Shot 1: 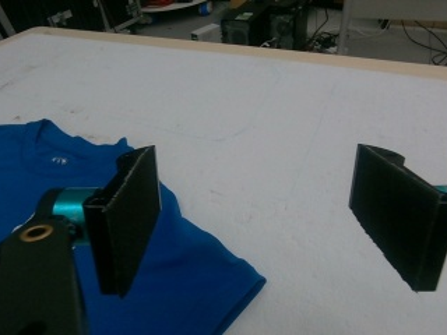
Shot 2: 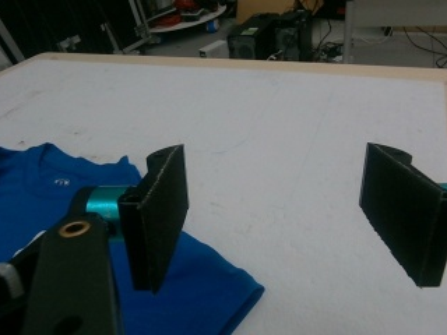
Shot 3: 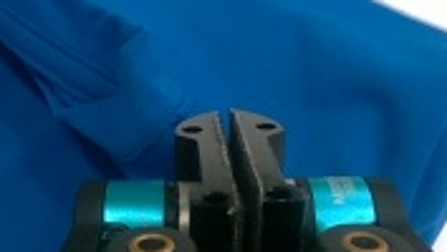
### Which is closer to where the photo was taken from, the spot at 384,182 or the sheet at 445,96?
Of the spot at 384,182 and the sheet at 445,96, the one in front from the camera's view is the spot at 384,182.

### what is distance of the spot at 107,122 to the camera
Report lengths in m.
From the look of it, the spot at 107,122 is 0.139 meters from the camera.

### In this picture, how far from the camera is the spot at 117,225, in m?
Along the camera's viewing axis, the spot at 117,225 is 0.085 meters out.

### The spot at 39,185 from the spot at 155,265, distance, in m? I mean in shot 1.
A string stretched from the spot at 39,185 to the spot at 155,265 would measure 0.161 meters.

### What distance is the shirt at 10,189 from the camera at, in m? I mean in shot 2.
From where the picture was taken, the shirt at 10,189 is about 0.340 meters away.

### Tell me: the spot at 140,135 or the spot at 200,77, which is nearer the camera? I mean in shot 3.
Between the spot at 140,135 and the spot at 200,77, the lens is nearest to the spot at 140,135.

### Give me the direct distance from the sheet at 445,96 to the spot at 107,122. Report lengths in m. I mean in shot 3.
The sheet at 445,96 and the spot at 107,122 are 0.093 meters apart.

